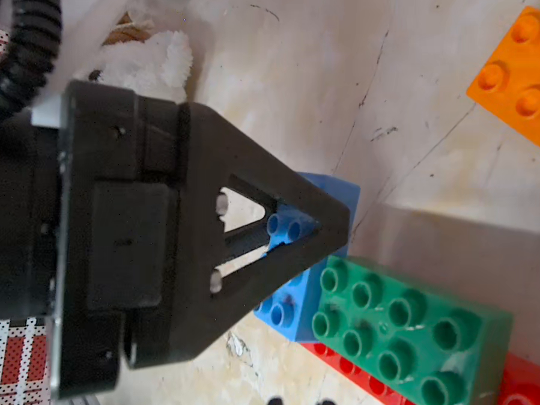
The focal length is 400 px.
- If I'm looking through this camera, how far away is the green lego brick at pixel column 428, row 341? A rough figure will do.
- Roughly 13 centimetres from the viewpoint.
